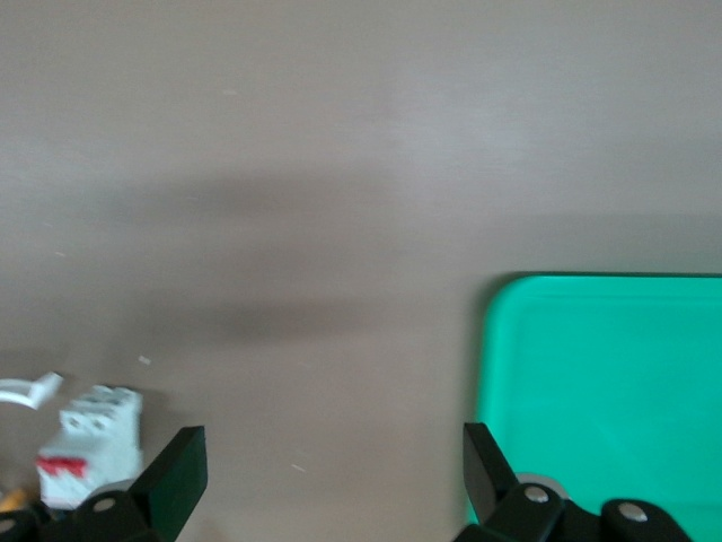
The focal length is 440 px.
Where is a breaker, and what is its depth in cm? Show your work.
Pixel: (91, 446)
Edge pixels: (41, 447), (138, 446)
Size in pixels = sqrt((138 - 41)^2 + (447 - 446)^2) = 97 px
Physical size: about 7.0 cm
Distance = focal length * physical size / size in pixels = 440 * 7.0 / 97 = 31.8 cm
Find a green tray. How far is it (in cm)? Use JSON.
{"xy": [609, 374], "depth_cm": 36.1}
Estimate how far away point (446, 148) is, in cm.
31.9
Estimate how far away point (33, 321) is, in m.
0.345
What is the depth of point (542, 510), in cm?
9.8
